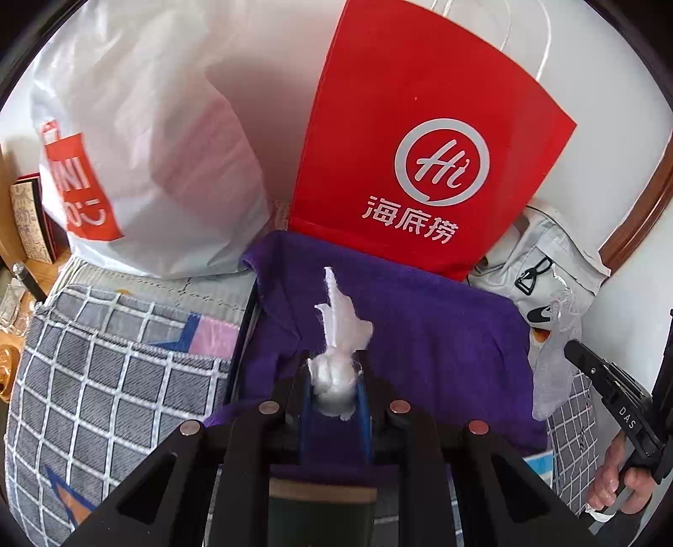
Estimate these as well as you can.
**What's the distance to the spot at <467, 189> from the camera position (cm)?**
19.7 centimetres or so.

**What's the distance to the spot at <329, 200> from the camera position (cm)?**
22.5 centimetres or so.

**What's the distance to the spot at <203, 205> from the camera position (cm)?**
16.2 centimetres or so.

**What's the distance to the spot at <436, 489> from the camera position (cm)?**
4.4 centimetres or so.

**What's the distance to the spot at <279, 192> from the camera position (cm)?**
27.3 centimetres or so.

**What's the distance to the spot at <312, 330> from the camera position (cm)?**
23.5 centimetres or so.

